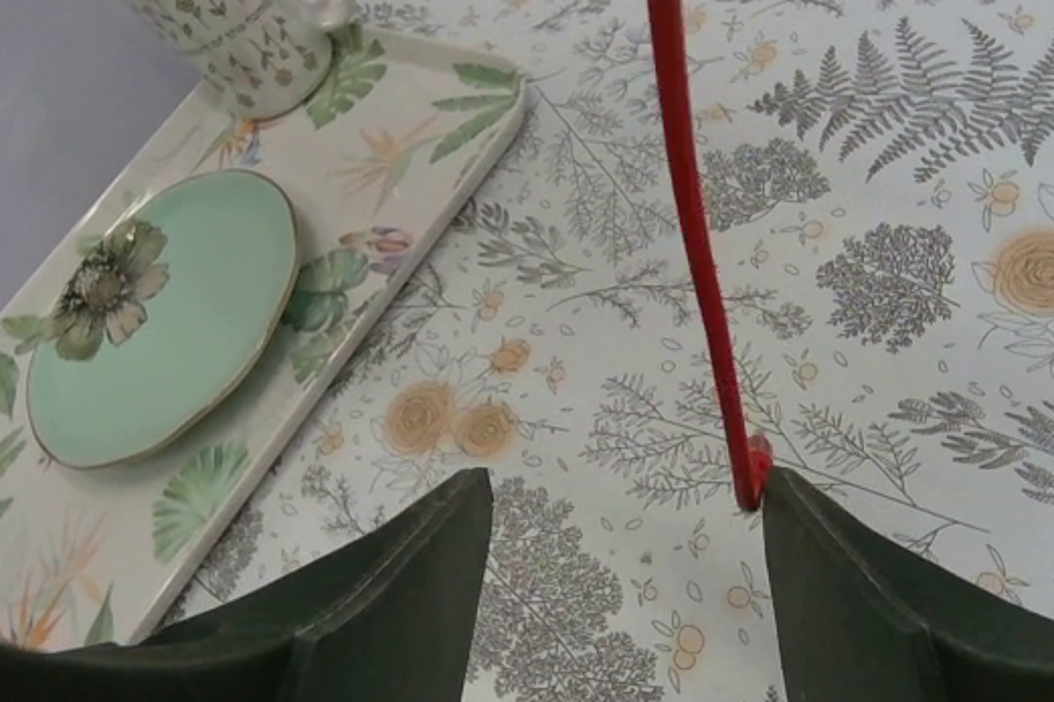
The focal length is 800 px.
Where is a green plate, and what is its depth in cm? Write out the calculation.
Location: (166, 316)
Edges: (40, 442), (284, 197)
Apparent span = √((284 - 40)² + (442 - 197)²) = 346 px
True span ≈ 19.5 cm
Depth = focal length × true span / apparent span = 800 × 19.5 / 346 = 45.1 cm
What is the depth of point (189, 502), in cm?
41.7
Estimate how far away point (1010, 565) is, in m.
0.27
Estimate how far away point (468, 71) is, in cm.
49.7
